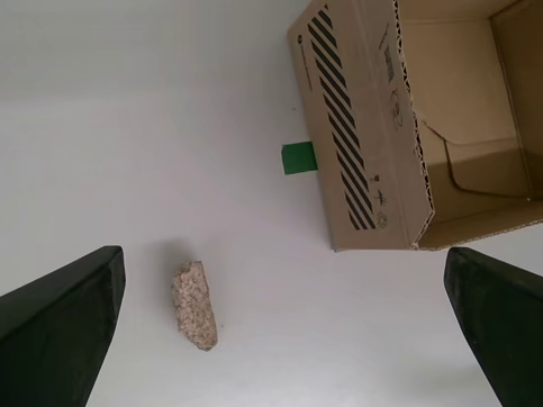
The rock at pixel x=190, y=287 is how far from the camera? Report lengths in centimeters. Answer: 30.0 centimeters
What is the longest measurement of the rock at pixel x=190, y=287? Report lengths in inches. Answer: 2.4 inches
